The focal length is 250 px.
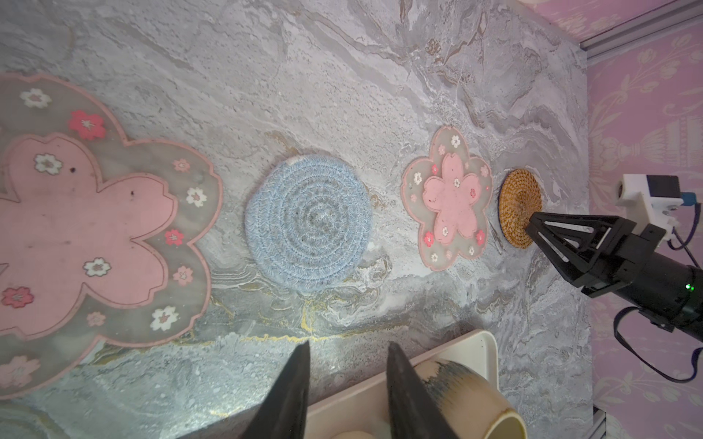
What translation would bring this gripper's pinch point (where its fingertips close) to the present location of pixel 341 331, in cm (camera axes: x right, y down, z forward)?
(-0.6, 4.7, 12.7)

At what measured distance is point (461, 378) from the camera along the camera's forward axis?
0.21 meters

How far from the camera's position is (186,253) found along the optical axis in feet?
0.53

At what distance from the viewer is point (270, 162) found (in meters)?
0.19

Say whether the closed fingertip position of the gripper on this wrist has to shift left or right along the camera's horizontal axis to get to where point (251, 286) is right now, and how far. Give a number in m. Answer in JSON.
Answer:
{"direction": "left", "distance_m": 0.072}

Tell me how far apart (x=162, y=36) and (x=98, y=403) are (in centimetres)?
21.1

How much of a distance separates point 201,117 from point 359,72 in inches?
5.51

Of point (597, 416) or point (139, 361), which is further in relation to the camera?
point (597, 416)

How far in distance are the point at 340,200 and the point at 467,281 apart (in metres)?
0.20

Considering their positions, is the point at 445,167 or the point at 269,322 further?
the point at 445,167

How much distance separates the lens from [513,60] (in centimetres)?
35.4

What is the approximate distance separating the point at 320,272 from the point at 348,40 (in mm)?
194

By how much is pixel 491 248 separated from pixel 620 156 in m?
0.42

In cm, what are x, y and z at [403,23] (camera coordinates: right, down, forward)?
(5.6, -18.4, 25.3)

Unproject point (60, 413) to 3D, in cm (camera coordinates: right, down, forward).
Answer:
(-15.9, 10.3, 13.6)

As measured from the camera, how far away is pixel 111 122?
14.4 cm

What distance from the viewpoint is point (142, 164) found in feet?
0.49

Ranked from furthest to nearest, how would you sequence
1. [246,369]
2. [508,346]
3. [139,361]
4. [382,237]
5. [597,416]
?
[597,416] → [508,346] → [382,237] → [246,369] → [139,361]

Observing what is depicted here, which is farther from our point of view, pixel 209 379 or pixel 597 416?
pixel 597 416

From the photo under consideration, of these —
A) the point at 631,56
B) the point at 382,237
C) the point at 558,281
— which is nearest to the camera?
the point at 382,237

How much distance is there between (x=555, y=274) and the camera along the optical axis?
423mm

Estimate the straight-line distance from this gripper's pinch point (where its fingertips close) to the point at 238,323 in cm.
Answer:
11.9

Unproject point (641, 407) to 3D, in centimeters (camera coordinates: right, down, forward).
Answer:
(59.0, 36.2, 49.6)

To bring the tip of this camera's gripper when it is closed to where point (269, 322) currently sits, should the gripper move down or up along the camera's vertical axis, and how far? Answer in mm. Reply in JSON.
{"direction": "down", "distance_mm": 27}

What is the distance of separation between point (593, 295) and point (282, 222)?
381 mm

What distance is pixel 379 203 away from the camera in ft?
0.79

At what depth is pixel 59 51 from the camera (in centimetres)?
13.4
